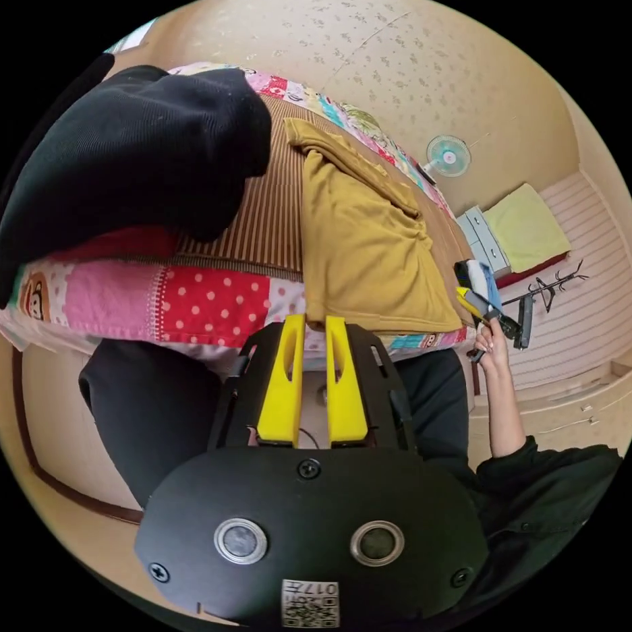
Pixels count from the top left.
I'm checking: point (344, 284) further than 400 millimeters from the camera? No.
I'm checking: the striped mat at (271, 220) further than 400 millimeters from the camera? No.
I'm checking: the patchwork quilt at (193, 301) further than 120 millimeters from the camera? Yes.
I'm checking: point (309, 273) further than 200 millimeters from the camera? Yes.
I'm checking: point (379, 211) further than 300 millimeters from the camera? Yes.
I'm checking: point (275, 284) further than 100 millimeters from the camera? Yes.
